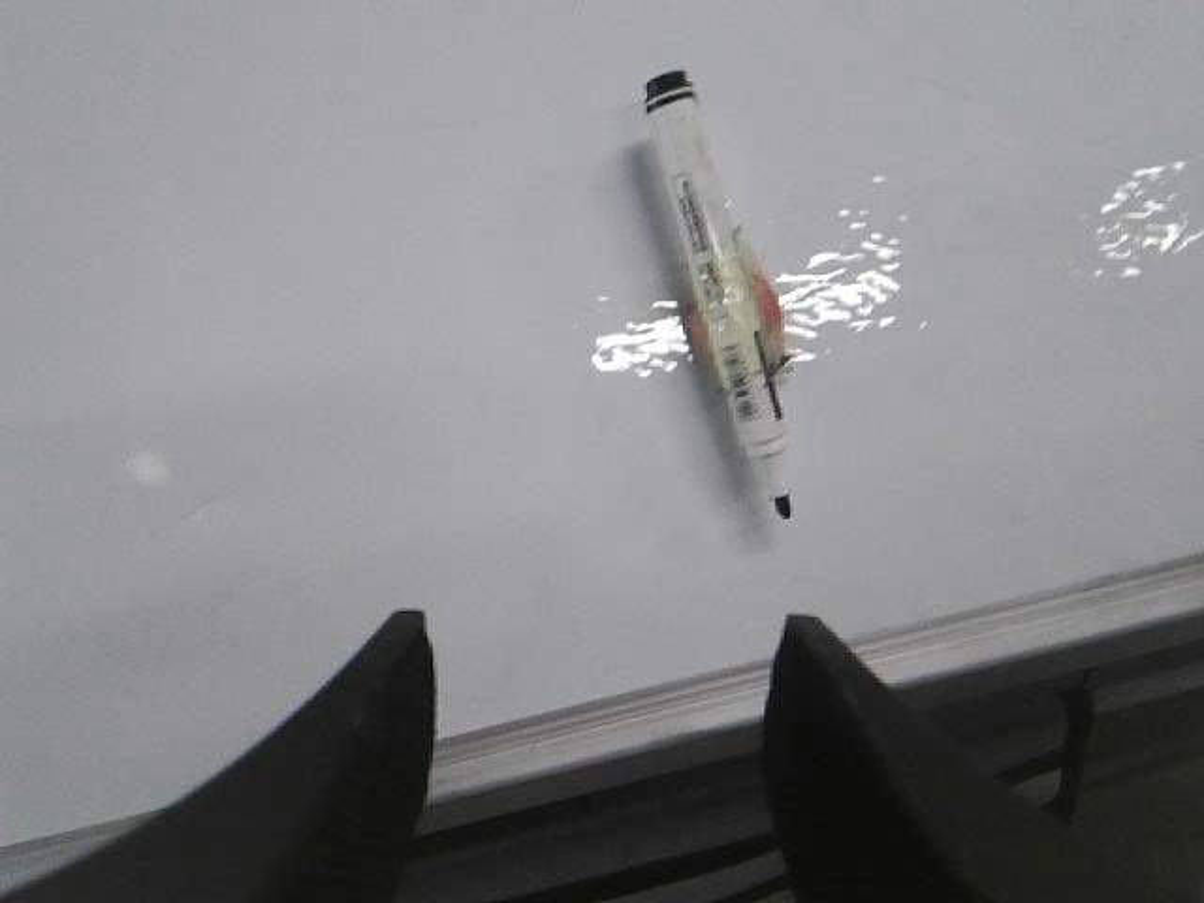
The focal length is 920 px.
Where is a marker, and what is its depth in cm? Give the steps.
Position in the image: (734, 315)
Edges: (661, 76), (789, 505)
Size in pixels = √((789 − 661)² + (505 − 76)²) = 448 px
Actual size ≈ 13.5 cm
Distance from the camera = focal length × actual size ÷ size in pixels = 920 × 13.5 ÷ 448 = 27.7 cm
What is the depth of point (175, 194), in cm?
28.7
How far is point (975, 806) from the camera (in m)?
0.07
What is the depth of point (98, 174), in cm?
28.5
